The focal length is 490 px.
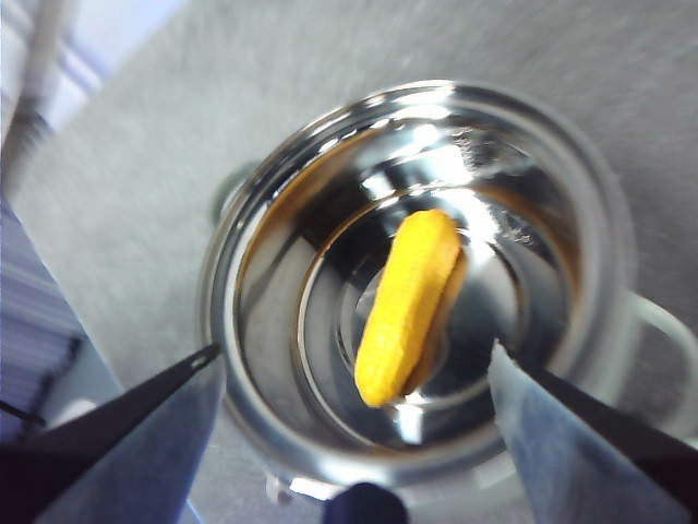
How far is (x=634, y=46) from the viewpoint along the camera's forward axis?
422 millimetres

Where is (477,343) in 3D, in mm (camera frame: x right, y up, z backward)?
(79, -55, -327)

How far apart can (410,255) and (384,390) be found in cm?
8.5

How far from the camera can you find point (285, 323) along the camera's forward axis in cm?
34.3

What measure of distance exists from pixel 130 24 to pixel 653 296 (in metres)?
0.850

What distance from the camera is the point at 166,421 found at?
0.319 ft

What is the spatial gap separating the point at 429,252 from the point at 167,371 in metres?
0.227

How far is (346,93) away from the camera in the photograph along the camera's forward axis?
1.779 feet

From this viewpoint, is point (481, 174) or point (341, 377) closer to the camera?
point (481, 174)

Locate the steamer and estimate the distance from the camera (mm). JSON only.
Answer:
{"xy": [252, 218], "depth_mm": 326}

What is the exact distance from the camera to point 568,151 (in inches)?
10.09

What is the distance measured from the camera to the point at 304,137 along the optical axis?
1.094 feet

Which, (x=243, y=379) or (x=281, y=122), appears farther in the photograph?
(x=281, y=122)

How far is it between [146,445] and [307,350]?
26.5 centimetres

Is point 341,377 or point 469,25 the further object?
point 469,25

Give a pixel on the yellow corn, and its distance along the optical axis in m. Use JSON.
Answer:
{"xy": [409, 307], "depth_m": 0.301}

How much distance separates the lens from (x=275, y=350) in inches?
12.82

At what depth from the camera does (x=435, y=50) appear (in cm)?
51.8

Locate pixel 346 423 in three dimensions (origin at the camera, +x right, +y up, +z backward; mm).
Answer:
(-8, -111, -337)
